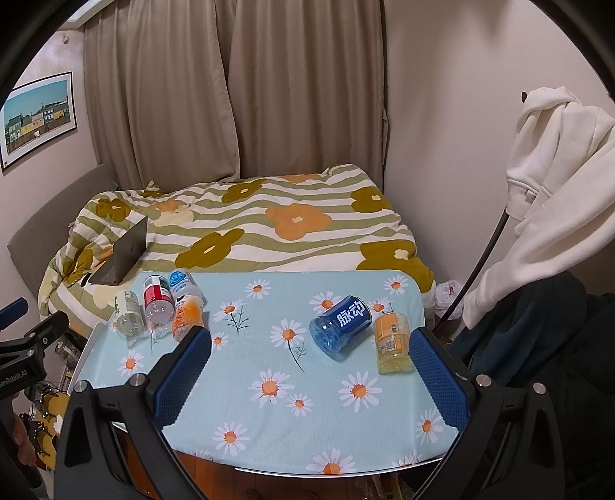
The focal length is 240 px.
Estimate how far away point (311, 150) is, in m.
1.504
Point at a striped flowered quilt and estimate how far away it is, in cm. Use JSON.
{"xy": [331, 219], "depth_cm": 101.7}
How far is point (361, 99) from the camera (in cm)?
123.0
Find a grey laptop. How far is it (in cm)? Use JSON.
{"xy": [129, 247], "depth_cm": 80.5}
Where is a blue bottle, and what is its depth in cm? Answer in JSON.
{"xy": [334, 329], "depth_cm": 33.6}
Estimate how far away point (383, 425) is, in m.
0.263
